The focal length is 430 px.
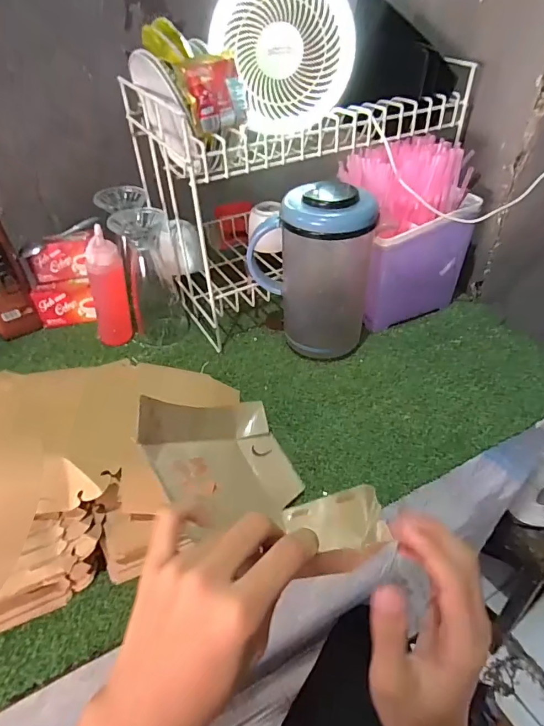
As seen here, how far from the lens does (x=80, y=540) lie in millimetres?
383

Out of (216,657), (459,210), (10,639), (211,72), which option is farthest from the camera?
(459,210)

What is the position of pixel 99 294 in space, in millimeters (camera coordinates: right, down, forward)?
(-254, -100, 634)

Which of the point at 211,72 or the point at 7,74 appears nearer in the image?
the point at 211,72

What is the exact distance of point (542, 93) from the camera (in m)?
0.567

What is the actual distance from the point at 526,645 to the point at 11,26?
2.410 metres

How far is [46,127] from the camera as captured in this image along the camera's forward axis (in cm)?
155.2

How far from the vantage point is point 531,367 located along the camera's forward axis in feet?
2.016

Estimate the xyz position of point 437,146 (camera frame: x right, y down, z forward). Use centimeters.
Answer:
(21.9, -28.7, 57.4)

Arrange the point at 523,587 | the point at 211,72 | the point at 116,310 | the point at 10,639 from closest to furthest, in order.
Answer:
the point at 10,639
the point at 211,72
the point at 116,310
the point at 523,587

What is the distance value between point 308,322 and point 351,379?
0.329 ft

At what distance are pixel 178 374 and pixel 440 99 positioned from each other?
20.68 inches

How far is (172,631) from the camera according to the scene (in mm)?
226

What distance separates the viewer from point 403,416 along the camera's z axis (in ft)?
1.812

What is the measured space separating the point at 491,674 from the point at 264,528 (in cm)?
135.1

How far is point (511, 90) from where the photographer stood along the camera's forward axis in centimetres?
59.2

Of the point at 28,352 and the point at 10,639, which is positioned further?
the point at 28,352

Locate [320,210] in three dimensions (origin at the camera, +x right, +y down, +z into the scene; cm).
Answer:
(5.9, -18.4, 52.4)

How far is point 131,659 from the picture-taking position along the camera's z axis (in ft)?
0.774

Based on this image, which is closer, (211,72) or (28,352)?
(211,72)

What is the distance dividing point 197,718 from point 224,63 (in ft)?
1.918

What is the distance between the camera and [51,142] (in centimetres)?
158.7

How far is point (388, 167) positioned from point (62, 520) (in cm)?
54.0
